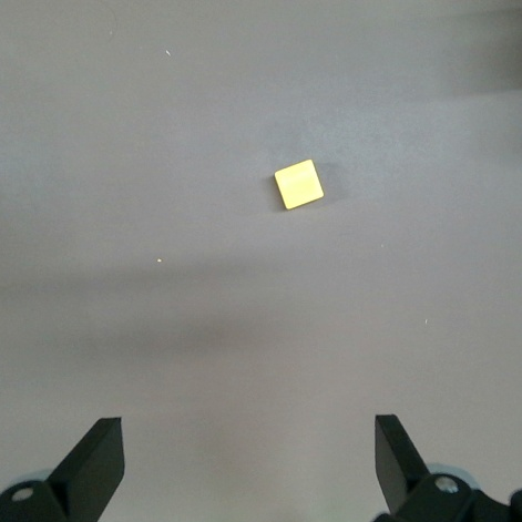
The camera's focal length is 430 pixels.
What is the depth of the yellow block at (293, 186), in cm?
55.0
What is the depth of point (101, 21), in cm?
54.7
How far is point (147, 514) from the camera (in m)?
0.674
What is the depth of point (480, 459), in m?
0.666
